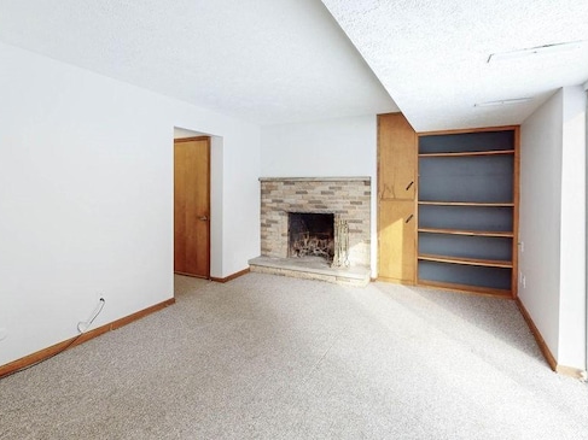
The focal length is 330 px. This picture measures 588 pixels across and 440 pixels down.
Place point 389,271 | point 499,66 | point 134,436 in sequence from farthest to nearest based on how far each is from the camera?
point 389,271 → point 499,66 → point 134,436

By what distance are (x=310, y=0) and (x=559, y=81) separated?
1.76m

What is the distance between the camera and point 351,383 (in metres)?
2.18

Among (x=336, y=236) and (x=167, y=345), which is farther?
(x=336, y=236)

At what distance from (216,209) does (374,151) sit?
231 centimetres

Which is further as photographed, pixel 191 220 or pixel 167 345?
pixel 191 220

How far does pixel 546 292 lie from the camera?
2645 mm

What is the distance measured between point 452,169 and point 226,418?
390 centimetres

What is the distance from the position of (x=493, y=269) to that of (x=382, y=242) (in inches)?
54.6

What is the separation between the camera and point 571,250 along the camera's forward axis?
2276 millimetres

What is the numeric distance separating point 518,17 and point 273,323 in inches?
111

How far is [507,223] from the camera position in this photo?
4.08 meters

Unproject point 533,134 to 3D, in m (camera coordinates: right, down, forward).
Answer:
(2.29, -0.82, 3.18)

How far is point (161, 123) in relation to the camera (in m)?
3.49

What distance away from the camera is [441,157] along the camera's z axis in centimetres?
436

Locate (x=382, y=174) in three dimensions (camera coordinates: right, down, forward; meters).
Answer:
(1.21, -0.63, 4.55)

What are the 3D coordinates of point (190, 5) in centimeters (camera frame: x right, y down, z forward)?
(-56, -116, 179)

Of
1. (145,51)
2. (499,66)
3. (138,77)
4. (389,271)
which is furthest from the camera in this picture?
(389,271)

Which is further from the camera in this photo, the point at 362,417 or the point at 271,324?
the point at 271,324

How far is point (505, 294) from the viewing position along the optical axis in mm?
4025

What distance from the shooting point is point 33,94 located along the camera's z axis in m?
2.41

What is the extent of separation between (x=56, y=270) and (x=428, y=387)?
2.86 meters

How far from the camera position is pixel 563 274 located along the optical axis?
7.56 feet
